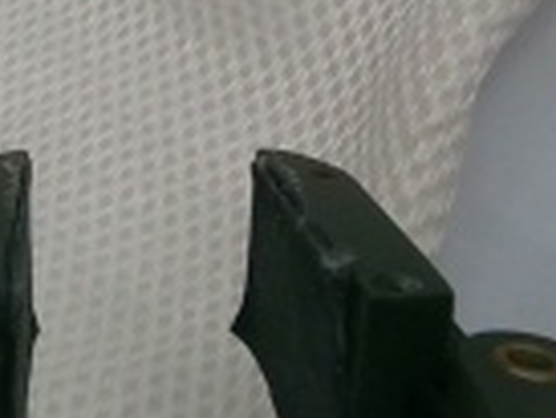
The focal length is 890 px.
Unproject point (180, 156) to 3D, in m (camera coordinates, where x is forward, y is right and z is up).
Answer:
(0.170, -0.019, 0.010)

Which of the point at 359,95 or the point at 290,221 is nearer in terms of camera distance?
the point at 290,221

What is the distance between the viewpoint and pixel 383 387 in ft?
0.25

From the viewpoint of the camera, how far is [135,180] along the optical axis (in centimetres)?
16.8

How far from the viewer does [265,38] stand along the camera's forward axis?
0.18m

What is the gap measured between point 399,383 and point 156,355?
75mm

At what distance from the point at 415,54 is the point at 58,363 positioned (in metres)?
0.09

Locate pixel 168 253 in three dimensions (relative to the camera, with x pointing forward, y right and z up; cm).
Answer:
(16.0, -2.0, -0.8)

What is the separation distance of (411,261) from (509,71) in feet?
0.35

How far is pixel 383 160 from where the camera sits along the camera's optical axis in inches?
6.18

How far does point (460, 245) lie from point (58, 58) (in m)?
0.09

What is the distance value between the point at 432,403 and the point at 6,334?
0.04m

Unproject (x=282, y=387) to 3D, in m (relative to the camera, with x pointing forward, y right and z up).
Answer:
(0.094, 0.000, -0.018)

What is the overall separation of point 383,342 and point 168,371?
0.07 meters

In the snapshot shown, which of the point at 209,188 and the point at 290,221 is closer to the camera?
the point at 290,221

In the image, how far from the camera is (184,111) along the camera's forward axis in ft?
0.57

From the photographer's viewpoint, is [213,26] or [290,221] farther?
[213,26]

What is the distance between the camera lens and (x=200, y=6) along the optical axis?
185 millimetres

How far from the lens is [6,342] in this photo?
0.241ft

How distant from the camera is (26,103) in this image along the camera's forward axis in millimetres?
178

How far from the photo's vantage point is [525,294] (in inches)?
6.22
